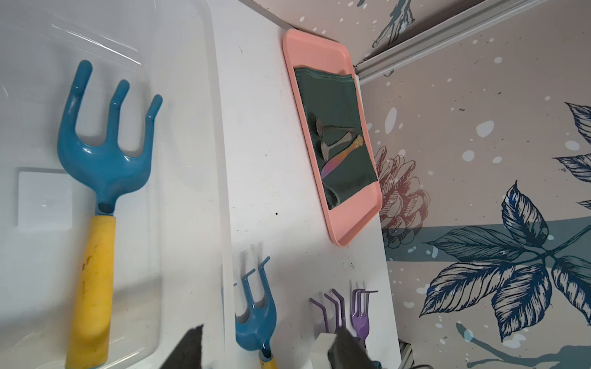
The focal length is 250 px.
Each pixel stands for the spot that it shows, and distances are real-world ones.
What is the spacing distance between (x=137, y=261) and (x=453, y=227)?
0.694 meters

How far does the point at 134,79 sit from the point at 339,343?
0.272 meters

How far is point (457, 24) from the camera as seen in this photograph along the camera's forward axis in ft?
2.059

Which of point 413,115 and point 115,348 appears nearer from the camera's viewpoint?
point 115,348

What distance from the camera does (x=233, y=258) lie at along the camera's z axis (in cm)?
30.0

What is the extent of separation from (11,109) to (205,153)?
0.161 meters

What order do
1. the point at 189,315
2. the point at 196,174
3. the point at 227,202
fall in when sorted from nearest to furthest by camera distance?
1. the point at 189,315
2. the point at 196,174
3. the point at 227,202

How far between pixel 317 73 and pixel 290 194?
24.7 centimetres

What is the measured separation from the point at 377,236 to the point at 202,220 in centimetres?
49.7

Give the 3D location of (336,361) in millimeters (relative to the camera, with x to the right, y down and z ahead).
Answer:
(14, 61, 94)

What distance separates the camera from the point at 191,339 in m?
0.082

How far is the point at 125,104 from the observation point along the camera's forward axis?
0.742 feet

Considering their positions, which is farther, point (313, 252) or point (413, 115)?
point (413, 115)

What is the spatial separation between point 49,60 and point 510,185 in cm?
78.1

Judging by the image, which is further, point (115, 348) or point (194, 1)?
point (194, 1)

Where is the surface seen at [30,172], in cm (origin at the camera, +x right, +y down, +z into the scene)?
(-19.3, -0.9, 16.5)

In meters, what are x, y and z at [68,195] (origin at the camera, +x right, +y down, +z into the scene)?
(-0.178, 0.008, 0.181)

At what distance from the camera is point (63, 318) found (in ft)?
0.547

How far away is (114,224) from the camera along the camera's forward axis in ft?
0.620

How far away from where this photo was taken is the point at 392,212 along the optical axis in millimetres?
748

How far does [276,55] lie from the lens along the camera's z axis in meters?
0.432

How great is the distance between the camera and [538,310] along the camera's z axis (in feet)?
1.916

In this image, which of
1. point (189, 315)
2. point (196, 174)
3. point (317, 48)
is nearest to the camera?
point (189, 315)
